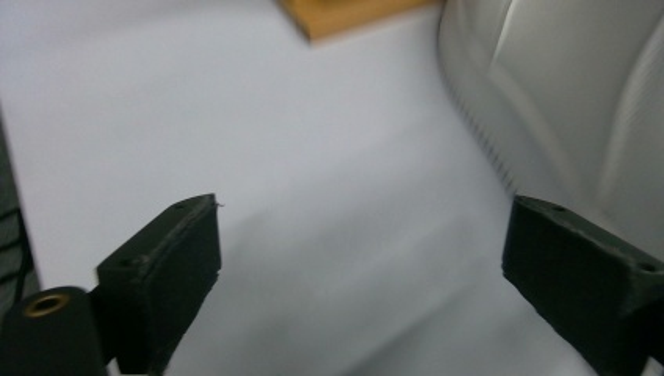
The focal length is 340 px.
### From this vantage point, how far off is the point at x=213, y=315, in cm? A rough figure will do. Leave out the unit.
13

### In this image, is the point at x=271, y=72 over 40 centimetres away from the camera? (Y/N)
N

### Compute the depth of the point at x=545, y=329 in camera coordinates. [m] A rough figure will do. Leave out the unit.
0.13

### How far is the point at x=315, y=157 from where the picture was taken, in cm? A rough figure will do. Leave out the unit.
17

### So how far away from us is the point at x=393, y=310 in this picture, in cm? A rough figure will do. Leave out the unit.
13

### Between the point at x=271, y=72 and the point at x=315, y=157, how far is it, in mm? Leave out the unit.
65

